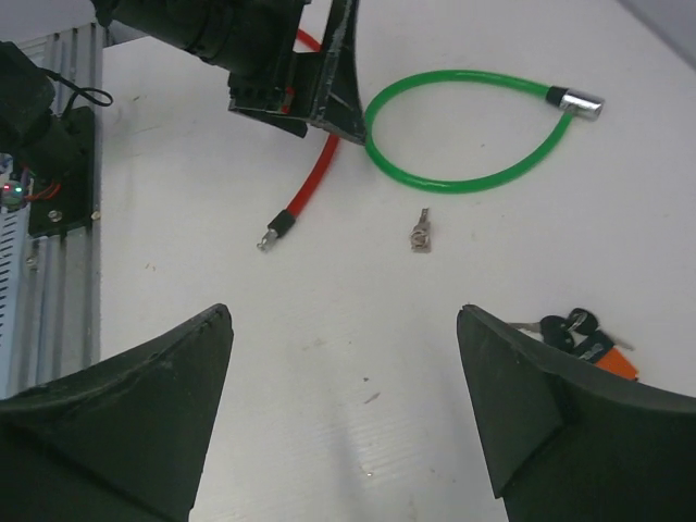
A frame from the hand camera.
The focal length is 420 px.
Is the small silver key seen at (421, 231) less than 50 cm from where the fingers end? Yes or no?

yes

